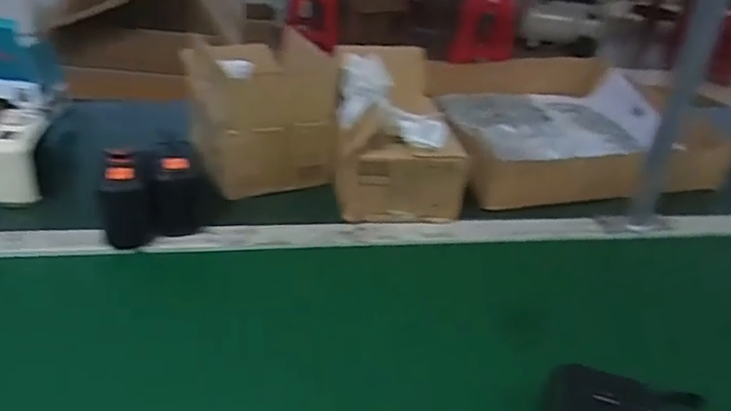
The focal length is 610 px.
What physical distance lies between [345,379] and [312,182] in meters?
0.331

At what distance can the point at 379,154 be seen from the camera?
74.8 centimetres

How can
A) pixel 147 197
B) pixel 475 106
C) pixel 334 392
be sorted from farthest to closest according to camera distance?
pixel 475 106 > pixel 147 197 > pixel 334 392

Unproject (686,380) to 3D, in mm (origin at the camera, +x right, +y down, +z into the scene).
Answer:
(405, 221, 772)

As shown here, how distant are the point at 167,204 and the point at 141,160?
60mm

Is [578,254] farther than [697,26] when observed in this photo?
Yes

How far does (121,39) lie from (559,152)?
1380 millimetres

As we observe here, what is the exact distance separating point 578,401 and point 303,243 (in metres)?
0.364

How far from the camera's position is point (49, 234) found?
715 millimetres

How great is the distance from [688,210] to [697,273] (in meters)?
0.220

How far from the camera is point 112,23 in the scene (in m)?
1.768

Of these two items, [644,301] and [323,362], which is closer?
[323,362]

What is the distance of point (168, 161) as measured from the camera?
2.345ft

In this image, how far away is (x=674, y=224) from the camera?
101.3 centimetres

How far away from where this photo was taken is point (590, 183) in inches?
33.85

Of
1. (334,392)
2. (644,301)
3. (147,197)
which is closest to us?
(334,392)

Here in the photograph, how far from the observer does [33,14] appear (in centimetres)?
215.5

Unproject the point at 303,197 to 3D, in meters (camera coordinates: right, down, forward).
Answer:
(-0.089, -0.011, 0.873)

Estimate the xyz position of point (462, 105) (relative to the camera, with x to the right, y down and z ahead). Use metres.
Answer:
(0.185, -0.190, 1.164)

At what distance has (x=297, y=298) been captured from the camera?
625 millimetres

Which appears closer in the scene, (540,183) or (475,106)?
(540,183)

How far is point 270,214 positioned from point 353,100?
198mm

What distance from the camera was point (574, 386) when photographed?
1.761 ft
